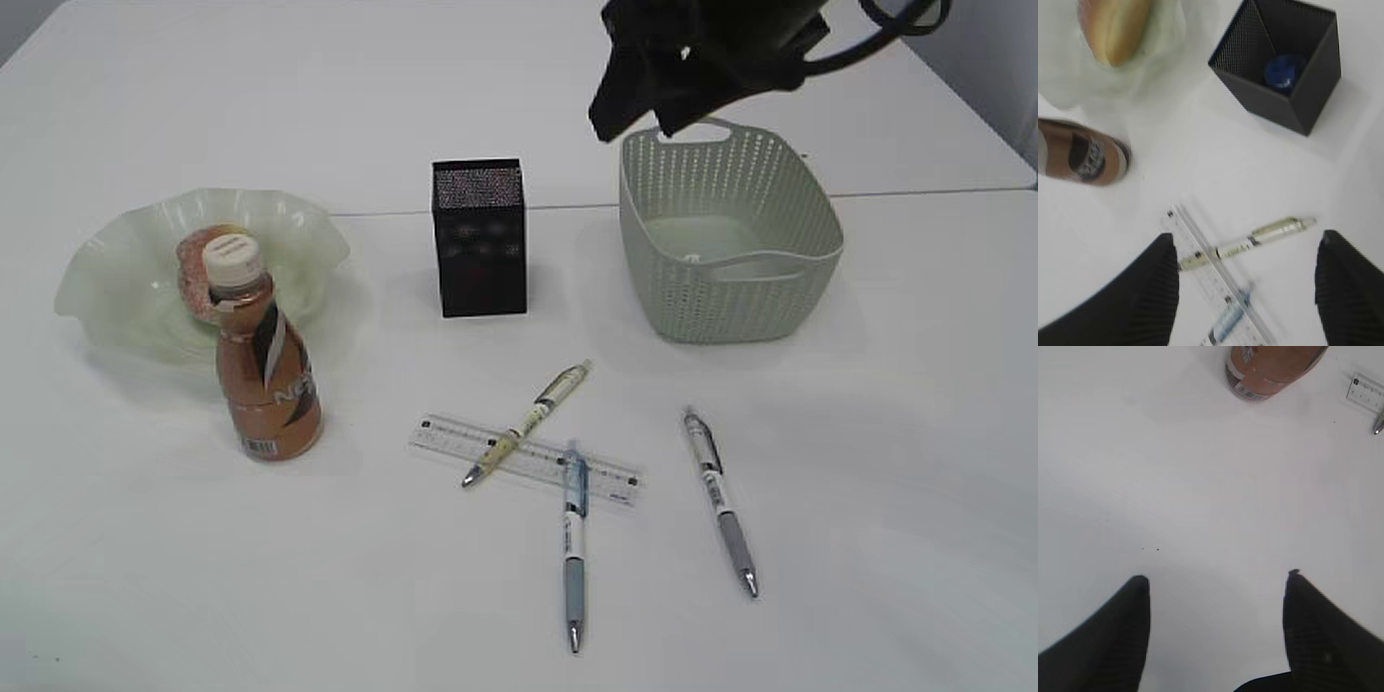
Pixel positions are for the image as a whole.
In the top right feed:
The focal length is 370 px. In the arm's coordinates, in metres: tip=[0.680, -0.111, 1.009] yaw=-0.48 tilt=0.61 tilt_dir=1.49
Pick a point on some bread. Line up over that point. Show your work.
Bread: pixel (1116, 26)
Spot straight below the gripper: (1303, 222)
Error right in the image ≈ -0.185 m
Error up in the image ≈ 0.202 m
Image right, in the arm's axes = (cos(yaw), sin(yaw)) = (cos(-0.48), sin(-0.48)) = (0.887, -0.462)
Image up, in the arm's axes = (-sin(yaw), cos(yaw)) = (0.462, 0.887)
Move = error right × image right + error up × image up = -0.185 × (0.887, -0.462) + 0.202 × (0.462, 0.887) = (-0.071, 0.265) m
Target = tip + move = (0.680, -0.111) + (-0.071, 0.265) = (0.609, 0.154) m
Distance to move = √((-0.071)² + 0.265²) = 0.274 m
Lined up already (within 0.02 m)? 0.274 ≥ 0.02, so no
